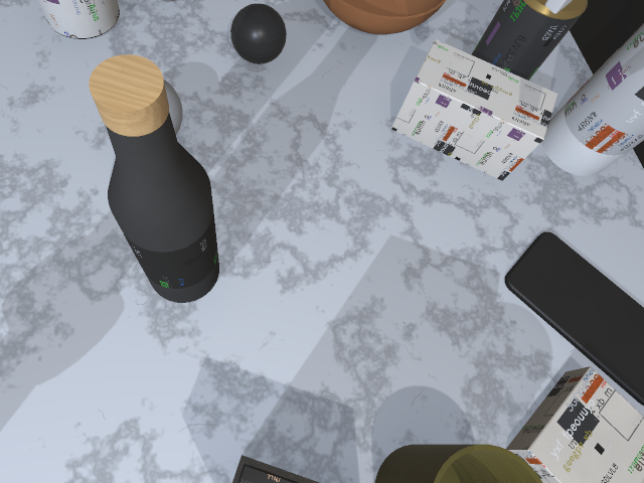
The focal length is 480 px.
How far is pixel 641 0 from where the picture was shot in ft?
1.98

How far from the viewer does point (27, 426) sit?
338 millimetres

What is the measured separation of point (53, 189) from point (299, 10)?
0.33m

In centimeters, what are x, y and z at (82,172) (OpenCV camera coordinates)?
(-21.9, -6.3, 42.3)

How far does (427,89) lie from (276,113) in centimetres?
14.9

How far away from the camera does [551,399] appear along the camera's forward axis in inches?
15.66

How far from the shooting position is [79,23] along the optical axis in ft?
1.50

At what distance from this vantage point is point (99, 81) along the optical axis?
192 mm

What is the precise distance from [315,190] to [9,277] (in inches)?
10.73

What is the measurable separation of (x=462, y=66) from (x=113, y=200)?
1.109 ft

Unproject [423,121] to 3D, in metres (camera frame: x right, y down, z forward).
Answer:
(0.098, -0.117, 0.468)

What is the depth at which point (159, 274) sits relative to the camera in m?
0.33

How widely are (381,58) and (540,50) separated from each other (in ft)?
0.52

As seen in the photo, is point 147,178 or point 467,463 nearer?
point 147,178

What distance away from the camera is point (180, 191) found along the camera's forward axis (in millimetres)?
252

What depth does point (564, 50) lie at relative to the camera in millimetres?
584

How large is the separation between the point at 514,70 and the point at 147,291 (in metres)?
0.41

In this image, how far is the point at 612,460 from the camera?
36.7 cm

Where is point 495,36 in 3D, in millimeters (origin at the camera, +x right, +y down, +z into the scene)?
(167, -198, 470)
